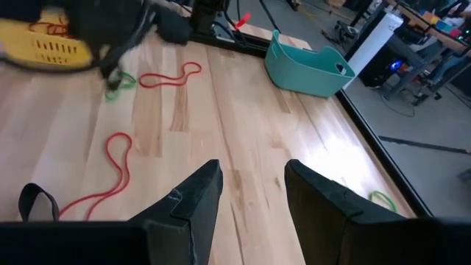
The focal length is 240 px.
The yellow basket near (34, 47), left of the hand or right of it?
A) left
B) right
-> A
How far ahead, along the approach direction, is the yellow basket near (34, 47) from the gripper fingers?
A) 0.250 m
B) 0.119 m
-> A
